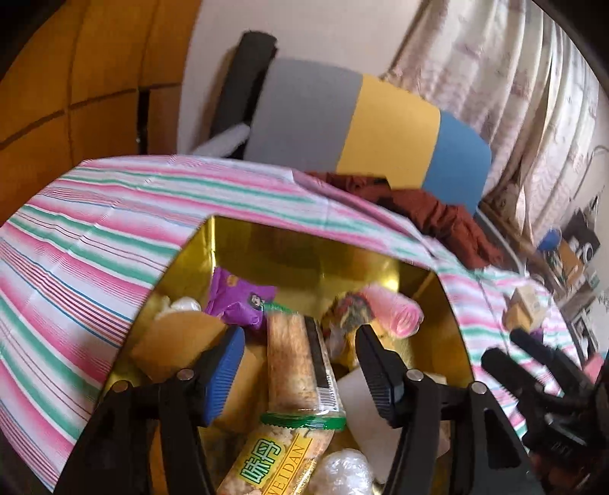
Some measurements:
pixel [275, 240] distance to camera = 0.250 m
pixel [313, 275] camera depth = 0.270 m
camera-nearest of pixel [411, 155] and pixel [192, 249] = Pixel [192, 249]
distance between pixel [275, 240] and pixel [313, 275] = 0.061 m
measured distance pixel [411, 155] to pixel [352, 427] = 0.978 m
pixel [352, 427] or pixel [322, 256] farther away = Pixel [322, 256]
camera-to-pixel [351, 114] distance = 0.750 m
